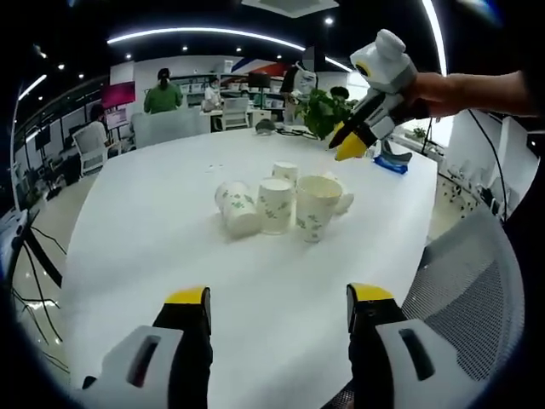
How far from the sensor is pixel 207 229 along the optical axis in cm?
31.5

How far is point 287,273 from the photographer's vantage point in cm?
25.1

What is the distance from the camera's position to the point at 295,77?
1461 mm

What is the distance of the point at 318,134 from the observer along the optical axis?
32.19 inches

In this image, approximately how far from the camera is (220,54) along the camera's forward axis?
3.638m

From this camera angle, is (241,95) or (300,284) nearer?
(300,284)

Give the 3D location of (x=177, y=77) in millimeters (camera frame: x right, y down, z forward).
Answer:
(-2527, -3248, 3227)

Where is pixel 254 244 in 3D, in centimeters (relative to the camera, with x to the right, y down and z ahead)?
(-3.7, 6.7, 29.5)

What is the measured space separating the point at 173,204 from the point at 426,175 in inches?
46.79

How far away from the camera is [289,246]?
29.6 centimetres

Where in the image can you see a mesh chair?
[464,280]

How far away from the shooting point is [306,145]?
0.891 m

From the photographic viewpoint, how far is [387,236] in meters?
0.326

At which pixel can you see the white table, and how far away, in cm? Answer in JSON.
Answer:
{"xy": [145, 230], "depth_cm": 28.9}

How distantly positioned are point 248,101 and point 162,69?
1593 millimetres

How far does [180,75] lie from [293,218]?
16.674 ft

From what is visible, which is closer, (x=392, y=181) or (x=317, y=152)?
(x=392, y=181)

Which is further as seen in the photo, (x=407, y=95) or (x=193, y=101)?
(x=193, y=101)

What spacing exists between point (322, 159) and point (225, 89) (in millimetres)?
5016
